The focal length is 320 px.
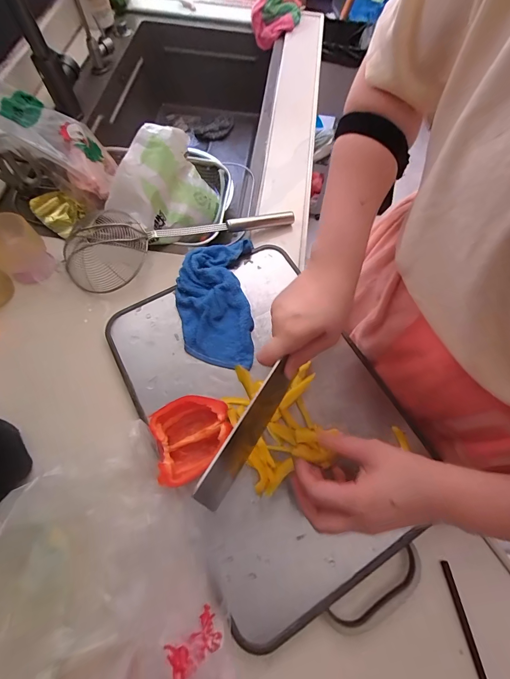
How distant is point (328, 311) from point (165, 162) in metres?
0.375

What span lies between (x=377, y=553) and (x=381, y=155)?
41.6cm

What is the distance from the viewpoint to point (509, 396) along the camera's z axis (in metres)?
0.265

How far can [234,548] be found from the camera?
35.5 centimetres

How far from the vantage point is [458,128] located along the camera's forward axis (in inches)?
8.27

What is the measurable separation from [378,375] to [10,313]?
531mm

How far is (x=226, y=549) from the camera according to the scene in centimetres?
35.4

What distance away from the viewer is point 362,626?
338mm

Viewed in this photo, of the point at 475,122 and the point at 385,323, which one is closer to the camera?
the point at 475,122

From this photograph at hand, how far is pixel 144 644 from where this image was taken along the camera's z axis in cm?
31.2

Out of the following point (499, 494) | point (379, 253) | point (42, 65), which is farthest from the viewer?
point (42, 65)

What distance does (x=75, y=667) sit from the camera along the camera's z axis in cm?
31.4

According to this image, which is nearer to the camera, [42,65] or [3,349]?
[3,349]

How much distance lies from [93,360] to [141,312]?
104 mm

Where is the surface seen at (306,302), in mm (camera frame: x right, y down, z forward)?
(50, -37, 311)

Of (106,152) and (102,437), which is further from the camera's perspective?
(106,152)

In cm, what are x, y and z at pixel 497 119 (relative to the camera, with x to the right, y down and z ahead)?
(14.6, -13.3, 18.5)

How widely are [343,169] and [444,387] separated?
244mm

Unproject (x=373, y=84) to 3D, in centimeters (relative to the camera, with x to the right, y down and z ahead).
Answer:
(10.9, -23.6, 28.1)

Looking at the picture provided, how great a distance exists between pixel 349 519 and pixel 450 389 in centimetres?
16.3

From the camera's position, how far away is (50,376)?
0.450 meters

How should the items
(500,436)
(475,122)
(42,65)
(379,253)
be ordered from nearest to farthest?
(475,122), (500,436), (379,253), (42,65)

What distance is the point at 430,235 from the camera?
26.1 cm
